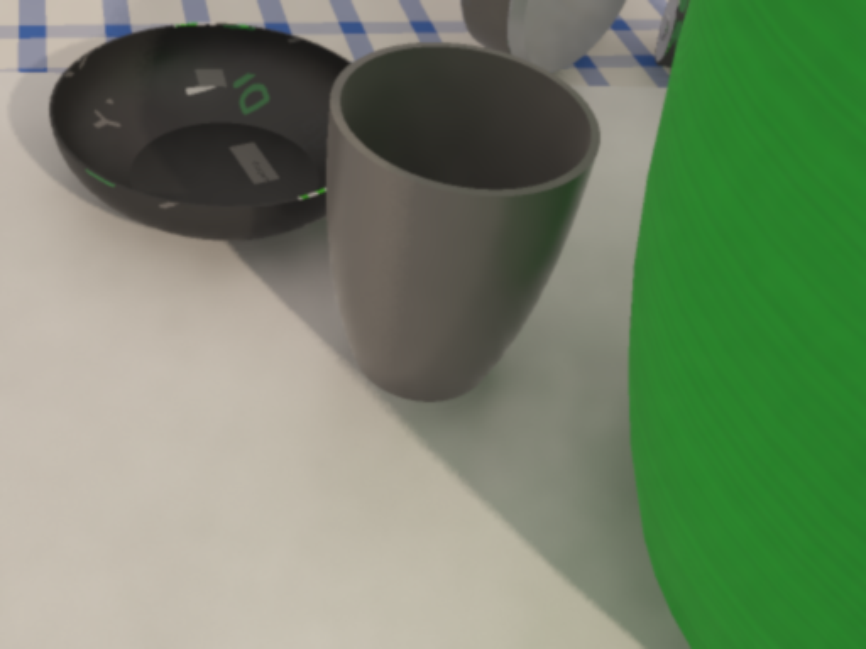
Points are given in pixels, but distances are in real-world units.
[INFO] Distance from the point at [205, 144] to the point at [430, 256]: 15.4 centimetres
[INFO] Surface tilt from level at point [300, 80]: 57 deg
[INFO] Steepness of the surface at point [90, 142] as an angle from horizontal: 45 deg
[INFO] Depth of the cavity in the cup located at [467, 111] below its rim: 7.9 centimetres
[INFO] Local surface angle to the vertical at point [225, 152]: 90 deg
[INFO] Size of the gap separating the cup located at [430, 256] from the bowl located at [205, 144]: 1.7 centimetres
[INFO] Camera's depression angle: 45 deg
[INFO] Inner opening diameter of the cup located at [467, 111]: 6.1 centimetres
